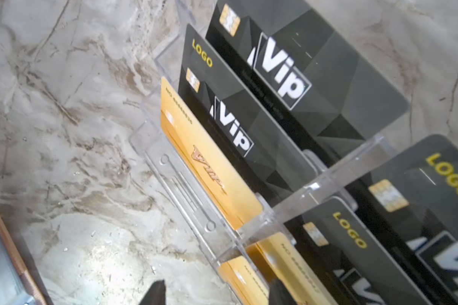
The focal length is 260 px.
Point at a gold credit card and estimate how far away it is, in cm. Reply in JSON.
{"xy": [228, 191], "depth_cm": 14.2}
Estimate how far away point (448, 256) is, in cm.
8.8
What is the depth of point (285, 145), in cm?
10.4
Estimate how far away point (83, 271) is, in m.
0.206
